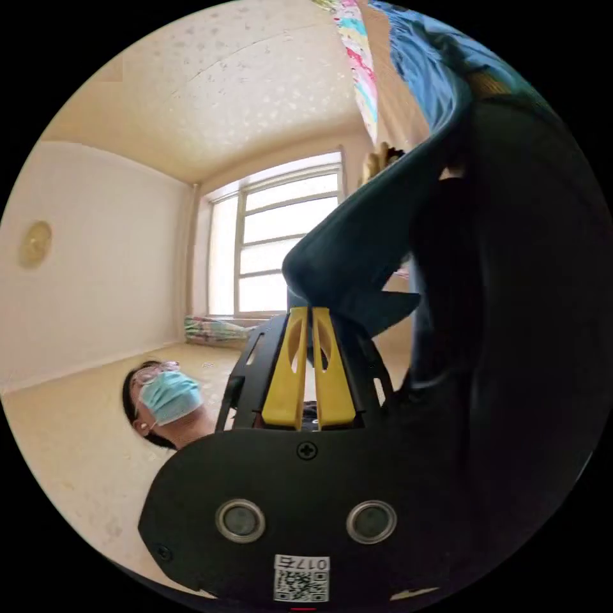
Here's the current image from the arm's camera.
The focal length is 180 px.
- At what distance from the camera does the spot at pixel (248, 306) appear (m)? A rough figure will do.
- Its depth is about 2.08 m.
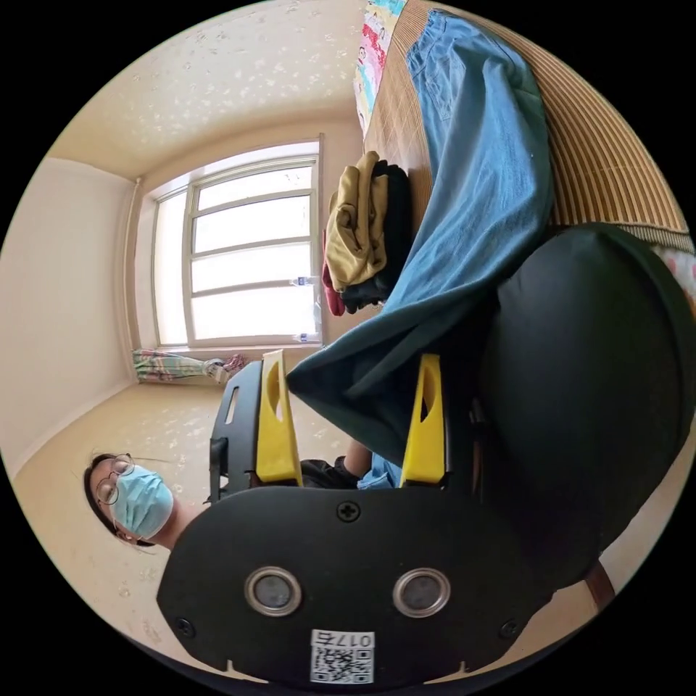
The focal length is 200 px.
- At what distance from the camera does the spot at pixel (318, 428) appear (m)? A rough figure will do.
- Its depth is about 1.11 m.
